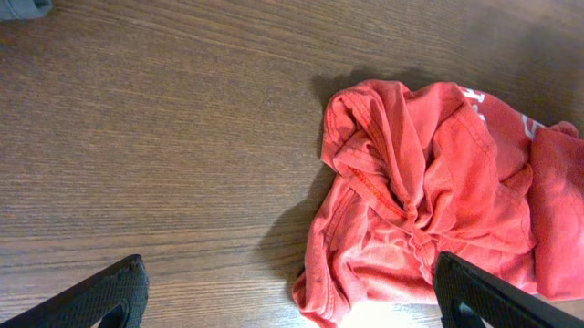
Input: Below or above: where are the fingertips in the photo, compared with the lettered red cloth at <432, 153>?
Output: below
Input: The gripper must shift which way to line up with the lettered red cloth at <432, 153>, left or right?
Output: right
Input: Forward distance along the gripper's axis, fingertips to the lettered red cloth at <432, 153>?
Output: ~17 centimeters
